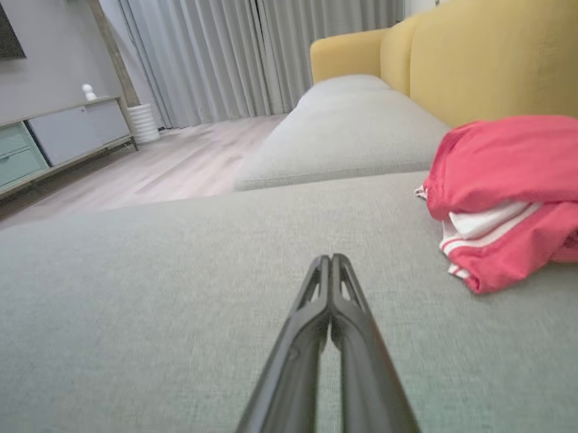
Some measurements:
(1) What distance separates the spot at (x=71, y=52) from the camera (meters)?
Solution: The depth is 2.818 meters.
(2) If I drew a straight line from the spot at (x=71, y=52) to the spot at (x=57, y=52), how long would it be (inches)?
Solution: The distance is about 5.8 inches.
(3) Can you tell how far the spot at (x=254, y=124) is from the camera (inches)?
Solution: It's roughly 127.9 inches from the lens.
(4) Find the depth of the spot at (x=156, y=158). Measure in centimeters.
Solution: It's about 257.7 centimeters away.
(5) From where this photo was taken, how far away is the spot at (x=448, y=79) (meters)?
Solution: Close to 0.831 meters.
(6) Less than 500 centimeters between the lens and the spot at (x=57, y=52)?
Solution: yes
